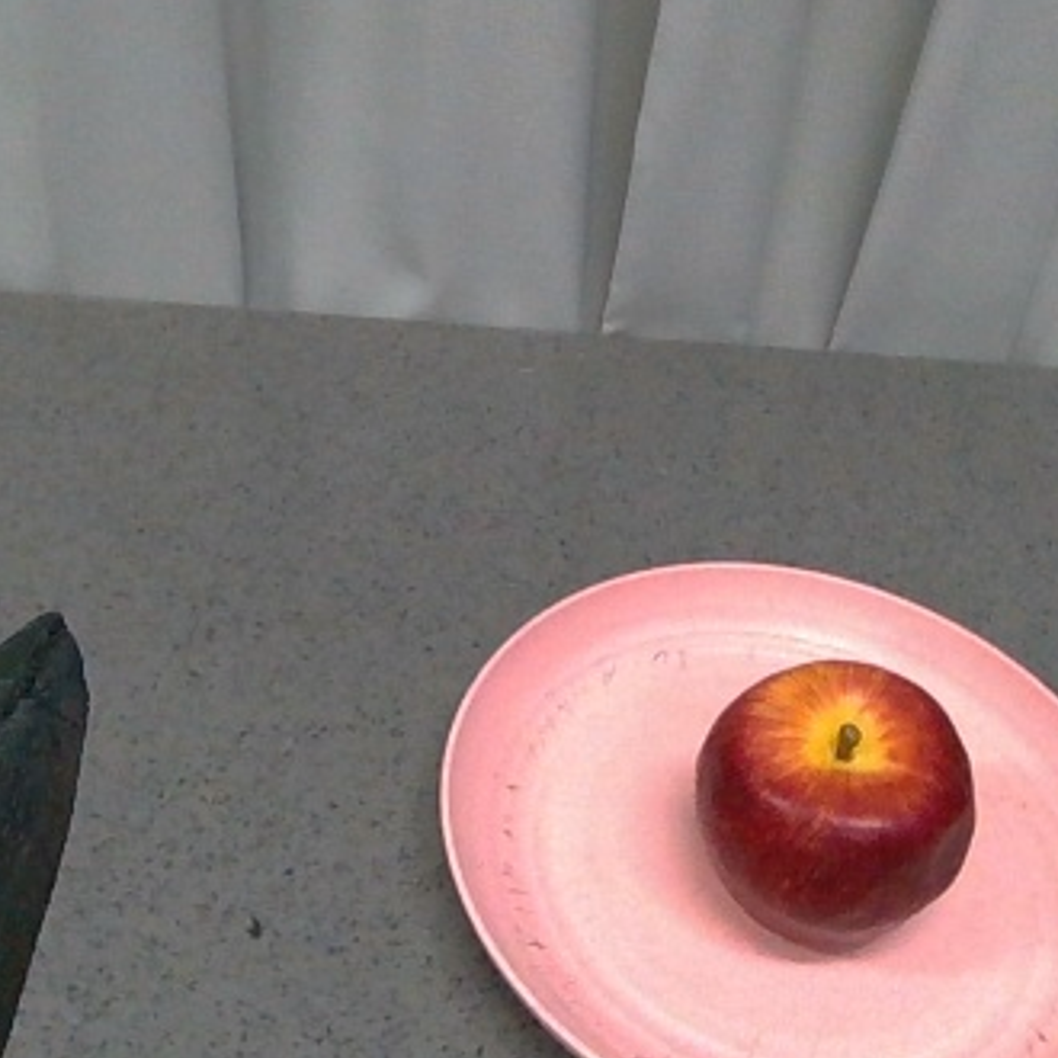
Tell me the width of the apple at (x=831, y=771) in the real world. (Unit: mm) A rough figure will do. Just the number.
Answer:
80
